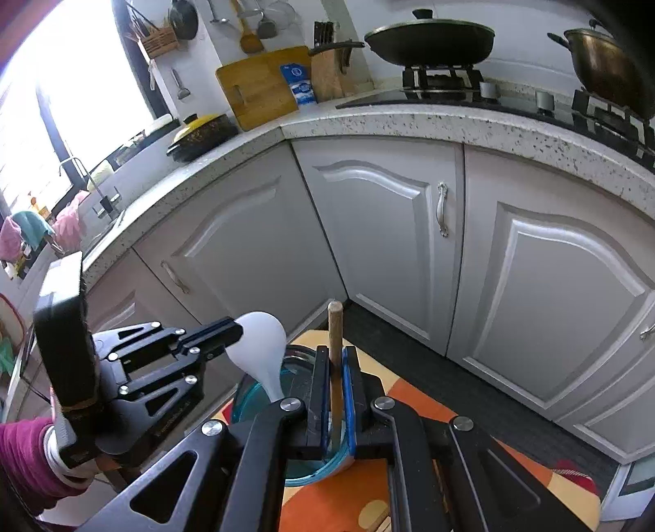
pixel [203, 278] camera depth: 59 cm
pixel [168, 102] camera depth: 67 cm
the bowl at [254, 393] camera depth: 23 cm
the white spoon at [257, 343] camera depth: 21 cm
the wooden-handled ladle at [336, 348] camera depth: 11 cm
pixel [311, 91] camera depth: 71 cm
